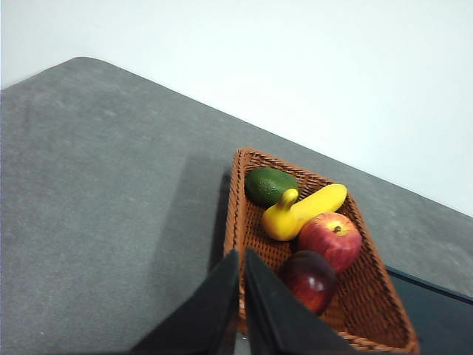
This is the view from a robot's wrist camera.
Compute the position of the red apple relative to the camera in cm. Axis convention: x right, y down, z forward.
(9.8, 7.0, 37.7)

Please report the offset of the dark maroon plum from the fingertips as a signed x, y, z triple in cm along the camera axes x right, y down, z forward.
(6.3, 6.6, 19.2)

